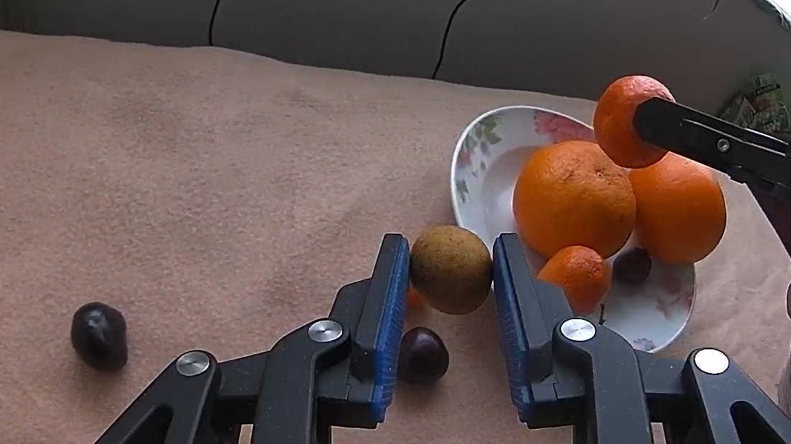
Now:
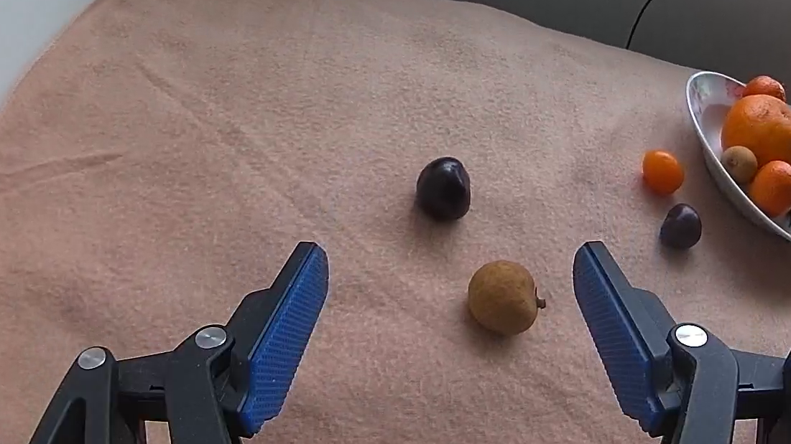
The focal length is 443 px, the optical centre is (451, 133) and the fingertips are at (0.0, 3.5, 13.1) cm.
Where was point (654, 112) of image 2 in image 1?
[421, 173]
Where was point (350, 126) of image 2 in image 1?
[26, 253]
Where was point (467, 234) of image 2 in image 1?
[132, 386]
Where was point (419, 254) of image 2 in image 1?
[85, 409]
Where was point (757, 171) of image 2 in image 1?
[547, 261]
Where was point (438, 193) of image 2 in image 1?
[86, 348]
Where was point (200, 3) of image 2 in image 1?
out of view
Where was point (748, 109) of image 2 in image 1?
[544, 170]
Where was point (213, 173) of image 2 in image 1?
out of view
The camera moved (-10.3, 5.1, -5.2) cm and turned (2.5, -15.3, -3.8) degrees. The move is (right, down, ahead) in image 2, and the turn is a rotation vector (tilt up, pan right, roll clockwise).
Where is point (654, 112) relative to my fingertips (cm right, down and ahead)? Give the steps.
Match in image 1: (421, 173)
Lens distortion: too large to triangulate
Depth by eye: about 30.7 cm
Right of the camera: about 15.2 cm
Down from the camera: about -1.6 cm
Offset = (right, down, depth) - fingertips = (15.2, -1.6, 30.7) - (0.0, 3.5, 13.1) = (15.2, -5.1, 17.6) cm
Would closing now pinch that exact spot? no
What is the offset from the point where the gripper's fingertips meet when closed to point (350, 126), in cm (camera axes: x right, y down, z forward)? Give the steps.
Match in image 1: (26, 253)
Lens distortion: too large to triangulate
Depth by eye: about 21.6 cm
Right of the camera = (x - centre x) * depth / focal length = (350 - 451) * 21.6 / 443 = -4.9 cm
Down from the camera = (y - centre y) * depth / focal length = (126 - 133) * 21.6 / 443 = -0.3 cm
Offset = (right, down, depth) - fingertips = (-4.9, -0.3, 21.6) - (0.0, 3.5, 13.1) = (-4.9, -3.8, 8.5) cm
Would closing now pinch that exact spot? no
